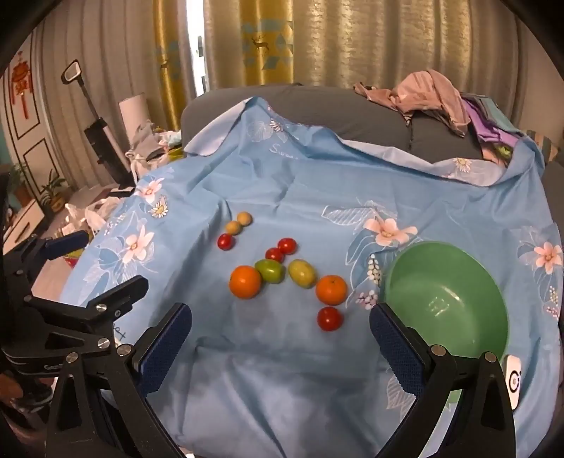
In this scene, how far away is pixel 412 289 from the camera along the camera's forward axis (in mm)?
279

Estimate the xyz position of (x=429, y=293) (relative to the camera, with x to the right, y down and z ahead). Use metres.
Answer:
(0.231, 0.080, 0.273)

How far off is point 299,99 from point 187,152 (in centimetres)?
42.0

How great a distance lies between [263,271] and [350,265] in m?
0.136

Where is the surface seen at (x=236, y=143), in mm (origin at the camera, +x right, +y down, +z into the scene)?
(-132, -295, 593)

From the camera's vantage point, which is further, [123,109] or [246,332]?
[123,109]

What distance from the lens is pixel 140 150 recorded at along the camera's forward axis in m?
0.622

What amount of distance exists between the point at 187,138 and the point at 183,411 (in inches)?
30.55

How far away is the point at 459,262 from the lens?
0.256 metres

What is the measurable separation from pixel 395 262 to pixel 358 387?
0.151 metres

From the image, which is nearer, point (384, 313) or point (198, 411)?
point (384, 313)

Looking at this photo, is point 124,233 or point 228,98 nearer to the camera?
point 124,233

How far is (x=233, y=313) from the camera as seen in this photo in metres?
0.281

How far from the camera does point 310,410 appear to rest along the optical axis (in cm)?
18.5

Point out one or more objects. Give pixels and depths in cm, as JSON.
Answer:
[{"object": "oranges", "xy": [245, 282], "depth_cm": 27.6}, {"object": "tomato", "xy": [330, 318], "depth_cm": 24.8}, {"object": "bowl", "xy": [448, 303], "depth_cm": 25.8}]

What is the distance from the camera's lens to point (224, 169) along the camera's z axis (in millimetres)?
545

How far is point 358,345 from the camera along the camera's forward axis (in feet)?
0.741

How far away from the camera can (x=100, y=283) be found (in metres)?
0.301
